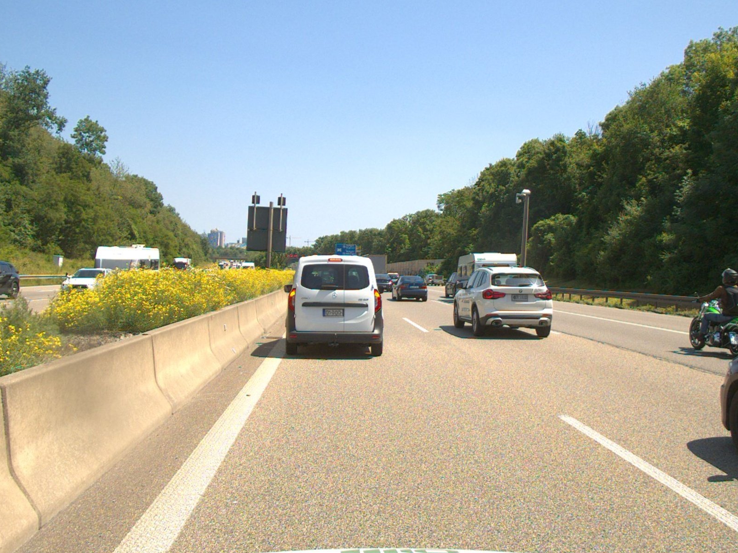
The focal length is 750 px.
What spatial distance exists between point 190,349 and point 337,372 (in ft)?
8.49

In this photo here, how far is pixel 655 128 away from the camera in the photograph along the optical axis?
59.8m

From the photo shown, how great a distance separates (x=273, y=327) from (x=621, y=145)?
1874 inches

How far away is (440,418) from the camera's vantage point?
795 cm

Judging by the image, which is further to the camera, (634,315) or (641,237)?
(641,237)

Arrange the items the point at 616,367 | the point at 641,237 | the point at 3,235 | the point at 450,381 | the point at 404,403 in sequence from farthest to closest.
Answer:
the point at 3,235 → the point at 641,237 → the point at 616,367 → the point at 450,381 → the point at 404,403

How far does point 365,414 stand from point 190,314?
4090 mm

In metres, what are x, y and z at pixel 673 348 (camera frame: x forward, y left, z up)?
(15.87, -6.45, -1.45)

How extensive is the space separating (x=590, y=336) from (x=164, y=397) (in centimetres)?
1345

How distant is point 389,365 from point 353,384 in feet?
7.68

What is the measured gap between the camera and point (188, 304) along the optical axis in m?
11.0

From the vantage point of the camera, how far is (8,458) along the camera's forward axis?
13.8 feet

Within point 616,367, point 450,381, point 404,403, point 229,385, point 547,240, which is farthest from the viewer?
point 547,240

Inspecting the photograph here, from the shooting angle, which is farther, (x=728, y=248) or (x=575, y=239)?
(x=575, y=239)

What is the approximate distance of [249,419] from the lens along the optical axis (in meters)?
7.77

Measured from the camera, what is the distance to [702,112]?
5058 cm

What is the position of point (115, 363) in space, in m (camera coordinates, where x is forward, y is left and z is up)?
(6.41, 2.18, -0.72)

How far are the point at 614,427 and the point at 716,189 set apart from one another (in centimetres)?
3909

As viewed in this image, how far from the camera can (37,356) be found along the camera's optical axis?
5.76 meters

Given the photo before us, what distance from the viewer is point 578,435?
7.10 metres

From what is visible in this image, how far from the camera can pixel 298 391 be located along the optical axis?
9648 mm

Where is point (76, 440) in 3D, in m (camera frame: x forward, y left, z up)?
(5.28, 2.08, -1.11)

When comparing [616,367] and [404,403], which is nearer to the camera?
[404,403]
